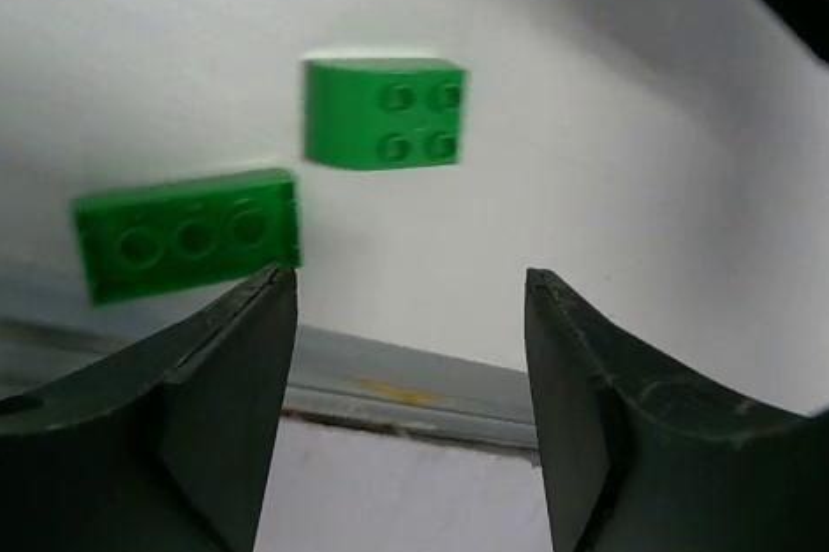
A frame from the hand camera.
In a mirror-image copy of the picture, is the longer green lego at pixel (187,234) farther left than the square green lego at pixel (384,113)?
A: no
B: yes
A
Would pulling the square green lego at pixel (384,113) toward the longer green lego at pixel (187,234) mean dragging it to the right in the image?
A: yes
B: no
B
